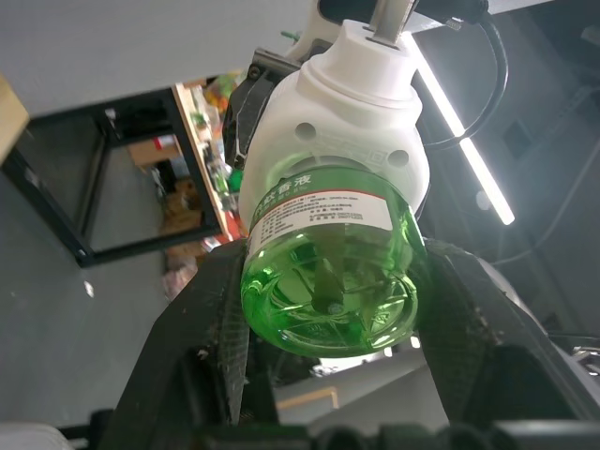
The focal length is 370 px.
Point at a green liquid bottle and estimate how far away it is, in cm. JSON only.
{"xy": [336, 278], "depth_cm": 7.3}
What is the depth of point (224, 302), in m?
0.067
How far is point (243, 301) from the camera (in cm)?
7.7
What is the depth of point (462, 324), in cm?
6.6
